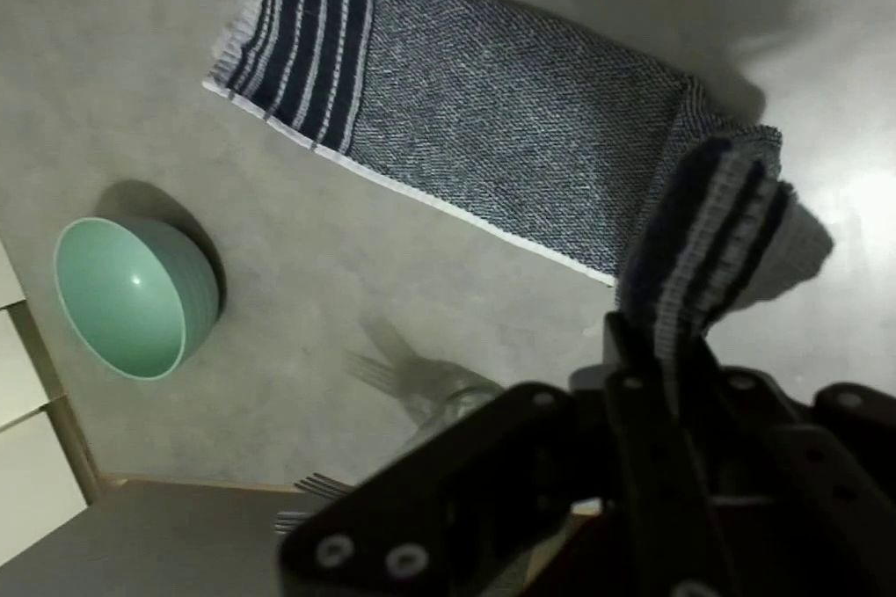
Please work out how wide the green bowl at x=133, y=299 is. (Unit: centimeters) Round it. Digits only. 16
Can you tell how far the green bowl at x=133, y=299 is from the camera in centimeters? Round it. Digits only. 63
